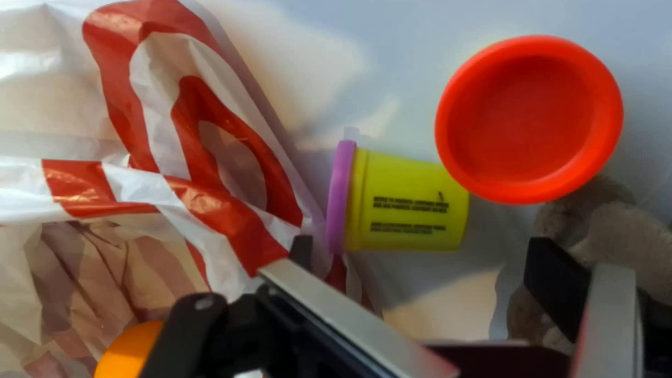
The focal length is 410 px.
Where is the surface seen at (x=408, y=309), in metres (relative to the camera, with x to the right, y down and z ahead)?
(0.042, 0.070, 0.233)

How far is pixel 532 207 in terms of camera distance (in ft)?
0.608

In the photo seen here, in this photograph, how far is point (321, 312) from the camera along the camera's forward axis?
92mm

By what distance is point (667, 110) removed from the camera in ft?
0.508

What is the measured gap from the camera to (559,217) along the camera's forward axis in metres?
0.158

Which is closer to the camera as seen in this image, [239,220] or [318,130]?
[239,220]

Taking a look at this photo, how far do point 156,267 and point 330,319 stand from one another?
0.214m

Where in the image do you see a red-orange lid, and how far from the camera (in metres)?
[529, 119], 0.129 metres

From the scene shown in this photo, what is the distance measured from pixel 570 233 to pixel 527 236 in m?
0.039

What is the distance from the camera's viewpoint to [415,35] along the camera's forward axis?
6.60 inches

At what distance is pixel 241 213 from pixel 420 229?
73mm

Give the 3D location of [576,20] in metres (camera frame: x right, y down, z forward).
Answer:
(0.090, -0.063, 0.150)

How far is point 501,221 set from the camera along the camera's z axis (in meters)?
0.193

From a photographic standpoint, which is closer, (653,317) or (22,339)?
(653,317)

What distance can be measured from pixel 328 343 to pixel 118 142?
0.145 m

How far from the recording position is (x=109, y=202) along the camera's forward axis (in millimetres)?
153

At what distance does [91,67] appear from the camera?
0.569ft

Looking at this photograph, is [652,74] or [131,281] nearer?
[652,74]

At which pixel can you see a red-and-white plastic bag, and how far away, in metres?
(233,214), 0.157 metres

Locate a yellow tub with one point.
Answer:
(407, 200)

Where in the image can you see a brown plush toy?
(630, 241)
